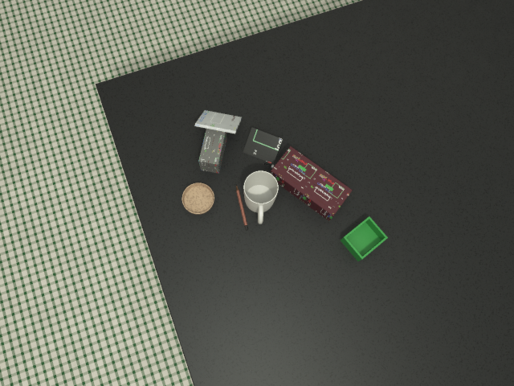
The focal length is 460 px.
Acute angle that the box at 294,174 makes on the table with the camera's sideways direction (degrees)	37
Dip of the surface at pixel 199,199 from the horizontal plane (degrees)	0
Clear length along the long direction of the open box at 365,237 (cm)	7
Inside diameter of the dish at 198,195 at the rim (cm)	7
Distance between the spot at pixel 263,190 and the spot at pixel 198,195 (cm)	15
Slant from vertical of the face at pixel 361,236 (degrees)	90
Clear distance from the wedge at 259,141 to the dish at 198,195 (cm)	12
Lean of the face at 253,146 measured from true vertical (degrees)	59
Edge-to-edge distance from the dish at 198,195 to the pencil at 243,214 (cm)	5
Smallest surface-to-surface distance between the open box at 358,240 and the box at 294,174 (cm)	5
